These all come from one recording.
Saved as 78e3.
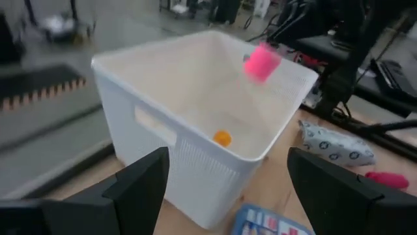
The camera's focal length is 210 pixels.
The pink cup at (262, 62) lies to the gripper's right.
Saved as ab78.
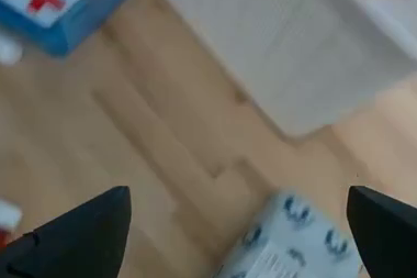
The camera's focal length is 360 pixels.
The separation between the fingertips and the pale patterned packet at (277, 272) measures twenty-three centimetres.
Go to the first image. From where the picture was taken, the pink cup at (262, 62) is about thirty-seven centimetres away.
